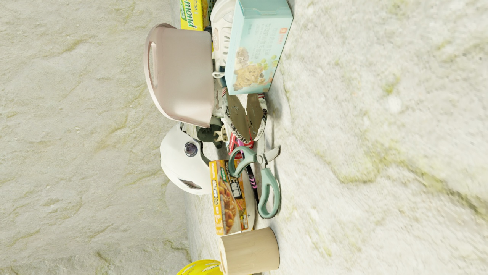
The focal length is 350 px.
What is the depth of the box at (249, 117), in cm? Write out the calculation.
Edge pixels: (248, 94), (247, 143)
True size ≈ 9.0 cm
Size in pixels = √((248 − 247)² + (143 − 94)²) = 49 px
Depth = focal length × true size / size in pixels = 350 × 9.0 / 49 = 64.3 cm
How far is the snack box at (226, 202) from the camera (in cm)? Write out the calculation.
Edge pixels: (224, 160), (232, 233)
True size ≈ 15.6 cm
Size in pixels = √((232 − 224)² + (233 − 160)²) = 73 px
Depth = focal length × true size / size in pixels = 350 × 15.6 / 73 = 74.8 cm
